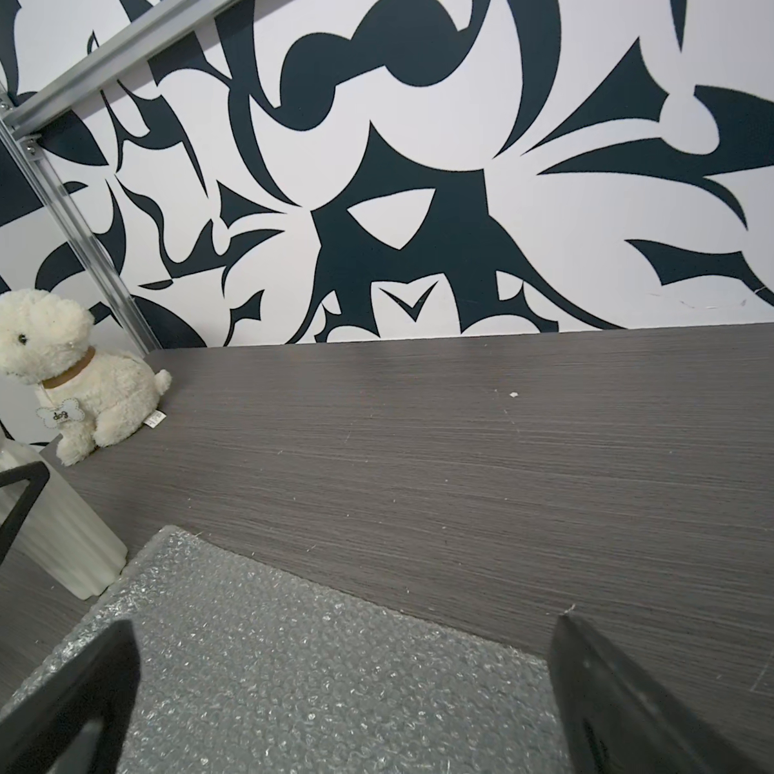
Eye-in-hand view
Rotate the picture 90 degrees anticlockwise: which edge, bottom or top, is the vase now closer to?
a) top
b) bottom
b) bottom
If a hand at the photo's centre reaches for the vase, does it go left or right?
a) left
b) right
a) left
